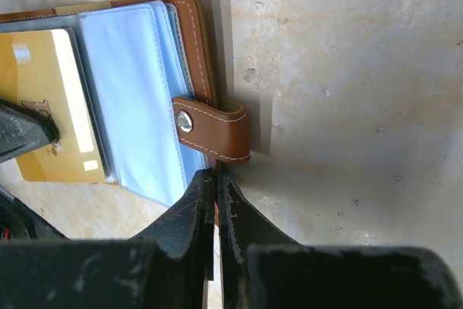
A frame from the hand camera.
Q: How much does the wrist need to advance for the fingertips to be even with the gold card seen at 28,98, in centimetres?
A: 4.5
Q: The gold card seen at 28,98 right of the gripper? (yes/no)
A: No
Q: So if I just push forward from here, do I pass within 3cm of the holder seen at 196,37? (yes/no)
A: No
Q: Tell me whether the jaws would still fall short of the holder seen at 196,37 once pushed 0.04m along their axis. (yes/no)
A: No
